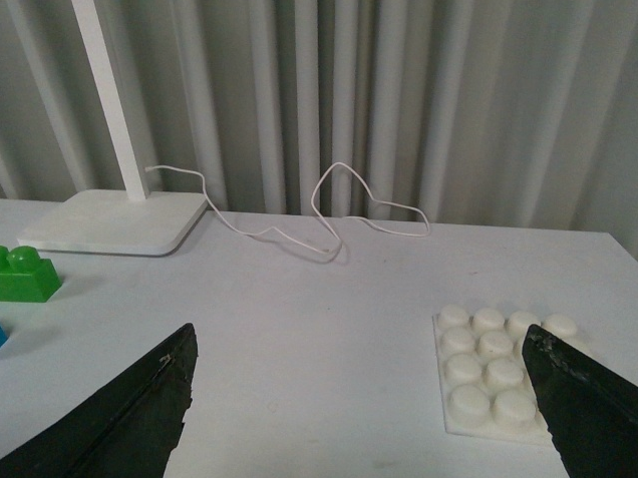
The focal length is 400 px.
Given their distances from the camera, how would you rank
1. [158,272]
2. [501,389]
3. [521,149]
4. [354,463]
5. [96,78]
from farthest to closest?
1. [521,149]
2. [96,78]
3. [158,272]
4. [501,389]
5. [354,463]

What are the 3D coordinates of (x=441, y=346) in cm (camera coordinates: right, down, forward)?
(11.1, 9.7, 36.0)

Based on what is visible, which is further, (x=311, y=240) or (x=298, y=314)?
(x=311, y=240)

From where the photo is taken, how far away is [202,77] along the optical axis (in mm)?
550

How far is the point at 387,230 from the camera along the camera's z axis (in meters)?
0.556

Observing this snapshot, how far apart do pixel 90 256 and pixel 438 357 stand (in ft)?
1.406

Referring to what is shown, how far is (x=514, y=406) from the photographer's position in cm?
28.5

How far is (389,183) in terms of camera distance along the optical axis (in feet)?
1.885

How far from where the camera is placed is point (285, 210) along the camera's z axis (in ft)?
2.116

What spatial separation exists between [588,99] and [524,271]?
0.810 ft

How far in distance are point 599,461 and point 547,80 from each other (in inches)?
21.54

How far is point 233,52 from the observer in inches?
21.68

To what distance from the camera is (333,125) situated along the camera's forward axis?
1.805 feet

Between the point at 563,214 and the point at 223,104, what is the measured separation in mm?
541

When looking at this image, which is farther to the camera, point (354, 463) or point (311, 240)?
point (311, 240)

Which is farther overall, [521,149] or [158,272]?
[521,149]

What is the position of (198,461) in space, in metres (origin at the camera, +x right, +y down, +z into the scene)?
(-0.084, 0.156, 0.275)

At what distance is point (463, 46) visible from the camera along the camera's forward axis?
484 millimetres

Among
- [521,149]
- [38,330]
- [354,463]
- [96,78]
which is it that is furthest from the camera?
[521,149]

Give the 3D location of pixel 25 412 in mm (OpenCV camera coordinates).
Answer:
(-228, 135, 306)

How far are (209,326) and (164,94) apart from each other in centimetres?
38.3

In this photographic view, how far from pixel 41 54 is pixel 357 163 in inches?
18.73

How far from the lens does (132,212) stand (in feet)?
1.868
